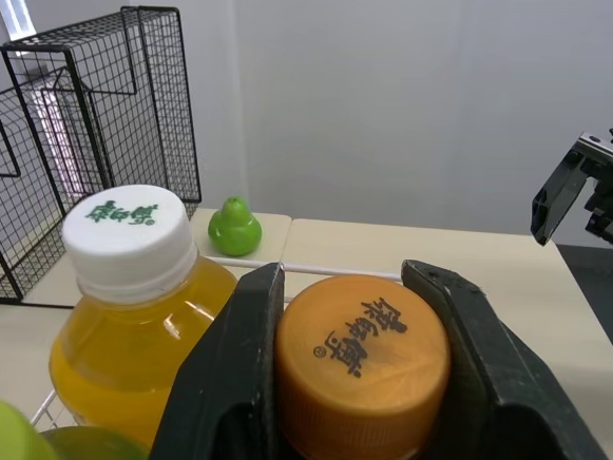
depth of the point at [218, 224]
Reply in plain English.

In this image, the depth of the point at [218, 224] is roughly 54.3 centimetres.

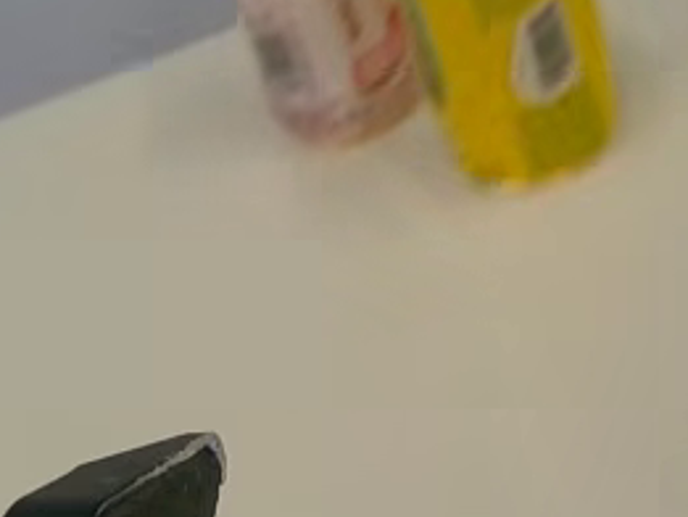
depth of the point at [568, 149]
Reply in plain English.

In this image, the depth of the point at [568, 149] is roughly 34.4 centimetres.

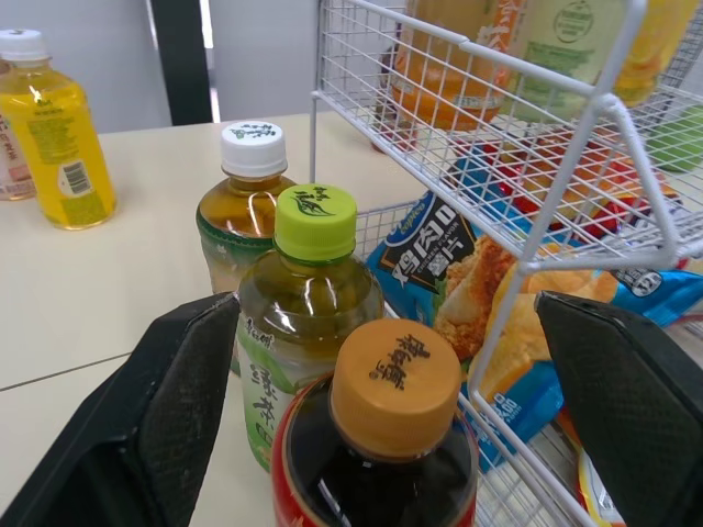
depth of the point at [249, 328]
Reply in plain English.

In this image, the depth of the point at [249, 328] is roughly 17.0 centimetres.

